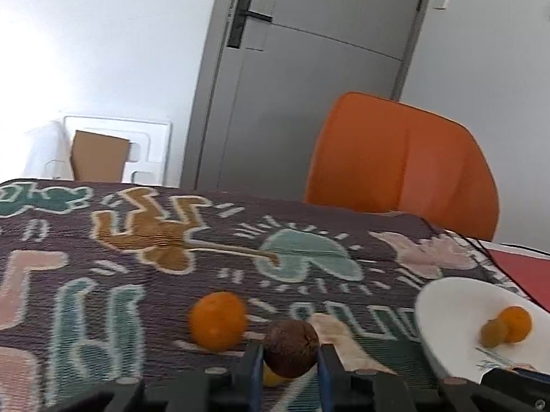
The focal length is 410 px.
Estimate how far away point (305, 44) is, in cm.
151.8
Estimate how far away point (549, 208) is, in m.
0.965
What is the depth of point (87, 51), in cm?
130.7
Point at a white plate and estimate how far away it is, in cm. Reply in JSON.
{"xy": [453, 307], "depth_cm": 36.9}
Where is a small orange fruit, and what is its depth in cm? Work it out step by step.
Position in the image: (216, 319)
Edges: (211, 293), (225, 349)
Span in pixels = √((225 - 211)² + (349 - 293)²) = 58 px
Actual span ≈ 4.0 cm
Distance = focal length × actual span / span in pixels = 410 × 4.0 / 58 = 28.3 cm
